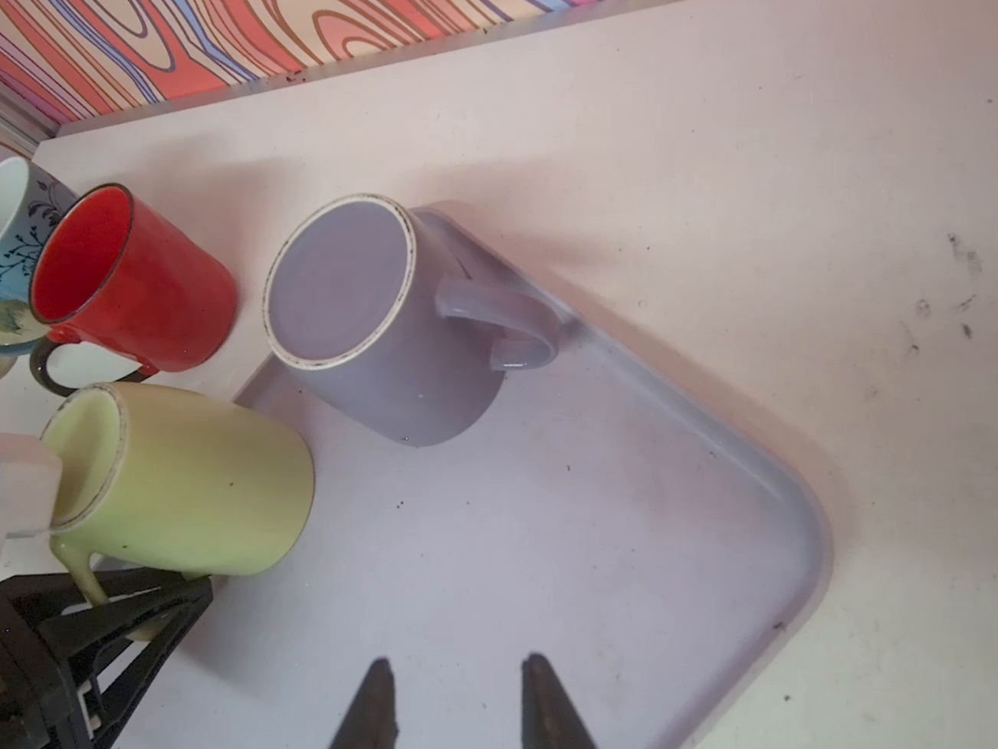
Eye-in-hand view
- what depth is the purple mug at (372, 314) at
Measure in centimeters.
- about 19 centimeters
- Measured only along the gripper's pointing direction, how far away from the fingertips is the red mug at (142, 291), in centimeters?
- about 23 centimeters
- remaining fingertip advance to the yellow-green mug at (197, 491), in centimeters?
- about 12 centimeters
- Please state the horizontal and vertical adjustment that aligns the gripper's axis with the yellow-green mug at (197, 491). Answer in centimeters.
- 11 centimeters left, then 5 centimeters down
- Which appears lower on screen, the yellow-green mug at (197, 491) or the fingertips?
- the fingertips
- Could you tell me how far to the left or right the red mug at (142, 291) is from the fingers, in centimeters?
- 17 centimeters left
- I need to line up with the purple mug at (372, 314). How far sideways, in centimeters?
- 3 centimeters left
